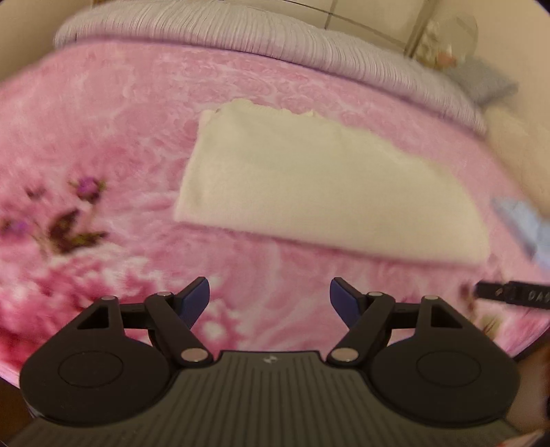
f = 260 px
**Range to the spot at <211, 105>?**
about 421 mm

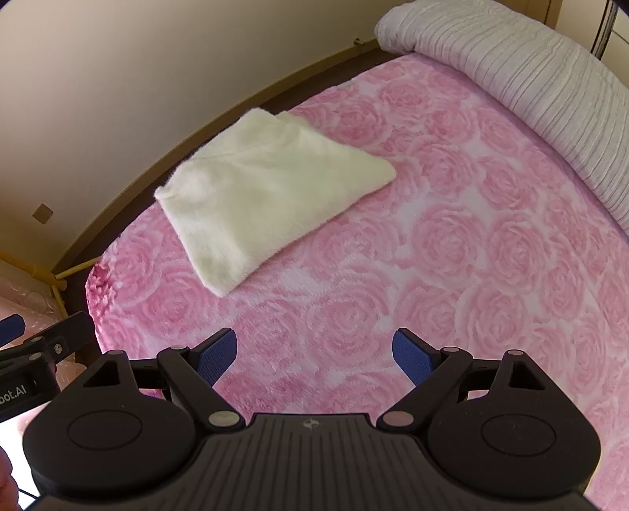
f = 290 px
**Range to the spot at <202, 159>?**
about 409 mm

